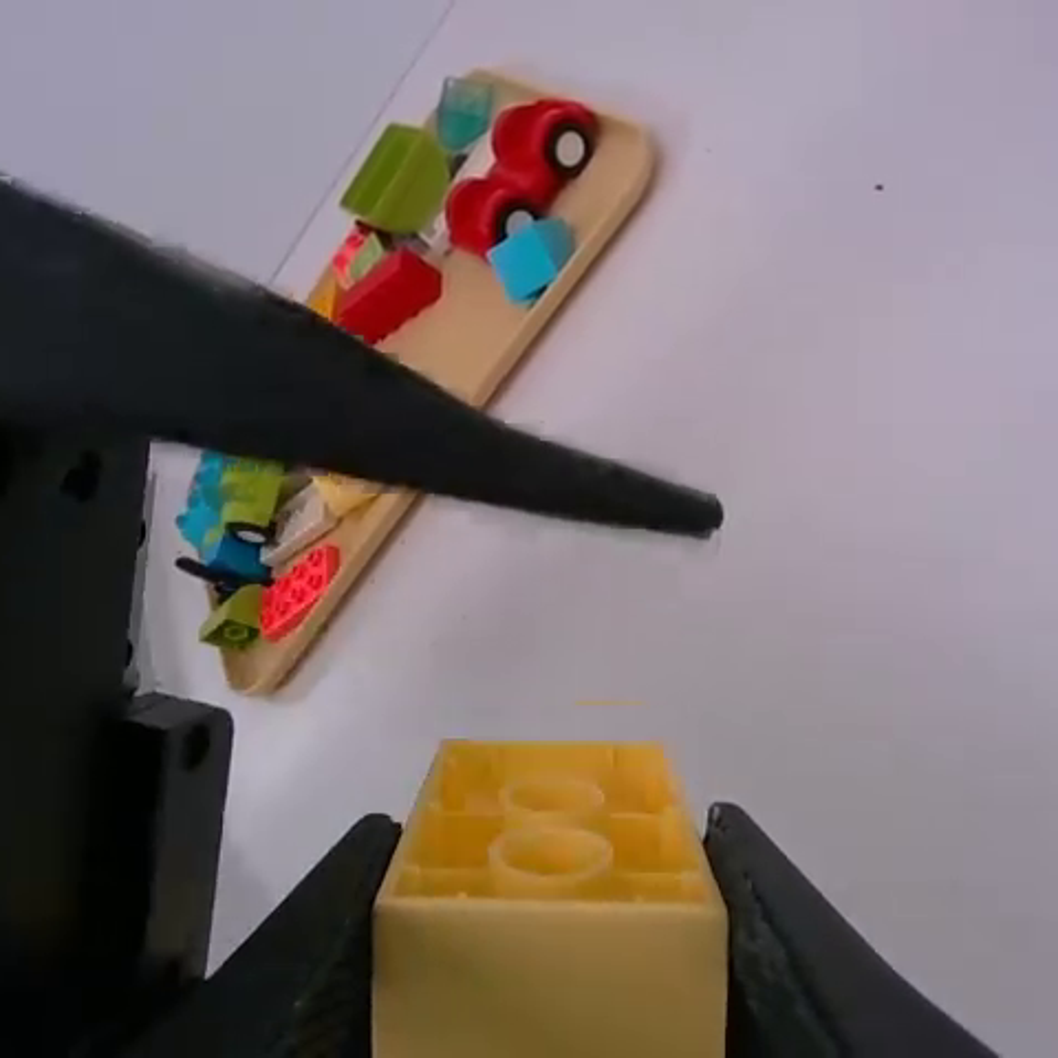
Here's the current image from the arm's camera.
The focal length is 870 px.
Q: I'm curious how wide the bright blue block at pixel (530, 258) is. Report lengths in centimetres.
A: 4.3
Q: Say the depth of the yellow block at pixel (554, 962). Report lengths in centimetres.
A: 7.4
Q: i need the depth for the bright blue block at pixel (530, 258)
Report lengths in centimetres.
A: 42.6
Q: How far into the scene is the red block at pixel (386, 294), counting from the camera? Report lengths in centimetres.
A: 51.8
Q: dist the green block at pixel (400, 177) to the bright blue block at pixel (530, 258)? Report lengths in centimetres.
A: 14.2
